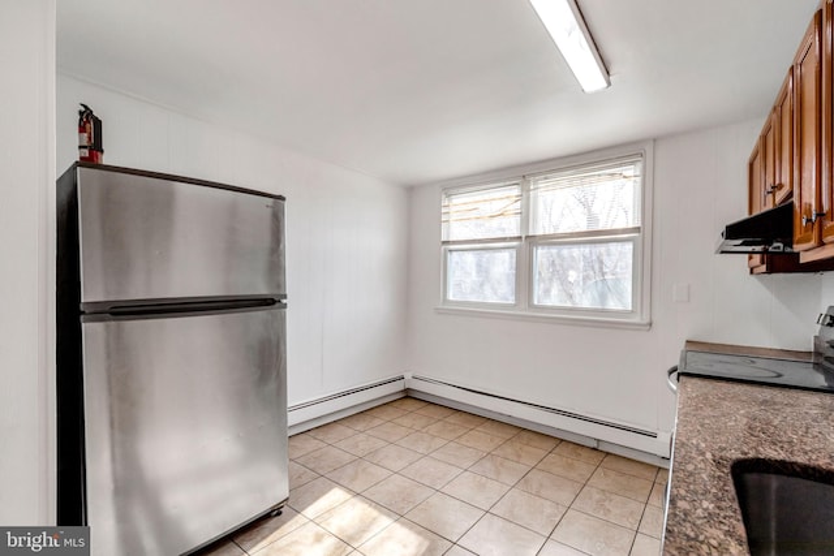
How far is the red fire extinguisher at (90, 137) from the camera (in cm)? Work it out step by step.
Edges: (86, 104), (86, 162)
Physical size ~ 26.1 cm
Size in pixels = 162 - 104 = 58 px
Focal length ~ 380 px
Distance from the camera = focal length * physical size / size in pixels = 380 * 26.1 / 58 = 171.0 cm
